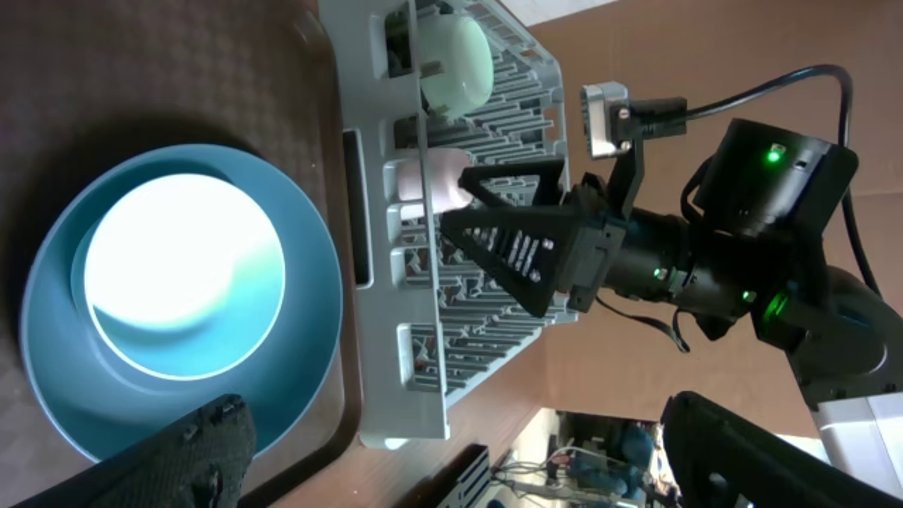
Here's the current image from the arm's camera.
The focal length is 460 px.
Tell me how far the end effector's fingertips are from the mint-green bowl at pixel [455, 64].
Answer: 0.449 m.
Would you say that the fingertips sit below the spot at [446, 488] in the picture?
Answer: No.
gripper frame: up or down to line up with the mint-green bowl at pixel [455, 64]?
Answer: Up.
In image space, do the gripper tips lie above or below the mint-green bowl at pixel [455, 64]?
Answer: Below.
